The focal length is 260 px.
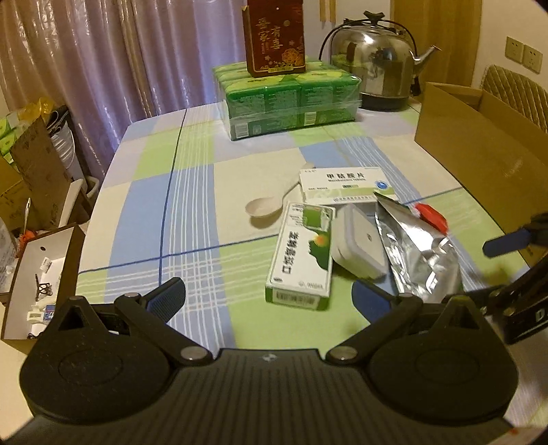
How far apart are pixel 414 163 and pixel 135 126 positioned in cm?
58.9

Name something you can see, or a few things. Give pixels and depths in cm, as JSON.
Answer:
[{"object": "table", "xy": [192, 212], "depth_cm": 31.3}, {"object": "cardboard box", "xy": [480, 150], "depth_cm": 28.1}]

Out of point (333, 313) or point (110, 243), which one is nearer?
point (333, 313)

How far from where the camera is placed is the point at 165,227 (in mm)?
297

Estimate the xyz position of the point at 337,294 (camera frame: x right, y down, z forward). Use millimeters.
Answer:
(57, 60, 236)

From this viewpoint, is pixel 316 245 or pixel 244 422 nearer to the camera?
pixel 244 422

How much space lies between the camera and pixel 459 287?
189 millimetres

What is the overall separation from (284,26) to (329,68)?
0.15 meters

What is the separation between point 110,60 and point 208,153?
0.97 m

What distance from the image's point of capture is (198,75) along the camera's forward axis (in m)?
1.07

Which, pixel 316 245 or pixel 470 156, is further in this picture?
pixel 470 156

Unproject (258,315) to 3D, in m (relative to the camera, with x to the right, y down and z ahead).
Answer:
(-0.018, 0.077, 0.225)

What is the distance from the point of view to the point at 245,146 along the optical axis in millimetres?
408

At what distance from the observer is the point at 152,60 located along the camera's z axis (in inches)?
35.81

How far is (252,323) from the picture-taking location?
8.69 inches

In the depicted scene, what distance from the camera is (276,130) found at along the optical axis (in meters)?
0.43

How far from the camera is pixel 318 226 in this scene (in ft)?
0.82
